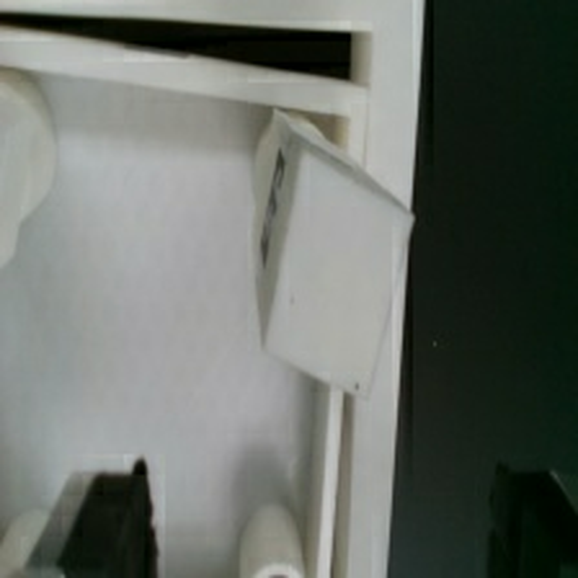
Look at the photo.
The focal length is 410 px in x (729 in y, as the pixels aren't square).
Operator: What's the depth of the point at 34,527 in this frame, in mm?
Robot: The depth of the point at 34,527 is 195 millimeters.
Operator: Give me the depth of the point at 548,460. Answer in mm.
Robot: Measured from the camera, the point at 548,460 is 244 millimeters away.
Operator: Find out if the point at 434,421 is farther than 130 millimeters from the camera
Return a boolean.
Robot: True
Operator: what's the real distance the point at 434,421 to the point at 210,354
Answer in mm.
Robot: The real-world distance between the point at 434,421 and the point at 210,354 is approximately 125 millimeters.
Operator: How far off is the point at 210,354 from whoever took this picture, in mm?
Robot: The range from the camera to the point at 210,354 is 199 millimeters.
Operator: 170 millimeters — is the point at 424,354 closer than that to the camera? Return a boolean.
Robot: False
Operator: I'd like the distance from the camera to the point at 517,285. Answer in mm.
Robot: The point at 517,285 appears at a camera distance of 220 millimeters.
Operator: Depth of the point at 171,488 from the viewer, in mm?
Robot: From where the picture was taken, the point at 171,488 is about 209 millimeters away.
